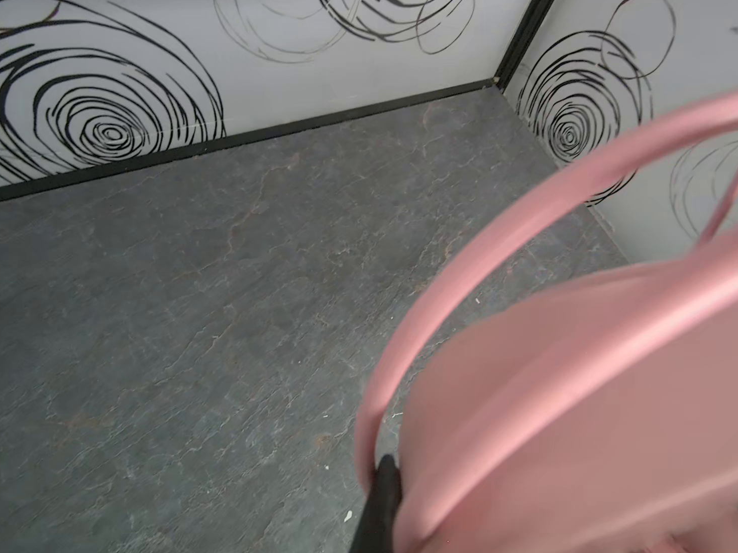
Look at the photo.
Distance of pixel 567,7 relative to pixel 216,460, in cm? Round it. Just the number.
89

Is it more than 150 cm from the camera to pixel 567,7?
No.

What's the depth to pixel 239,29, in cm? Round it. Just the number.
48

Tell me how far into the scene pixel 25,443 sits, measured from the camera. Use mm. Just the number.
383

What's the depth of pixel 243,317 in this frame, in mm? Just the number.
461

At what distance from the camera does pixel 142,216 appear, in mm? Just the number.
495

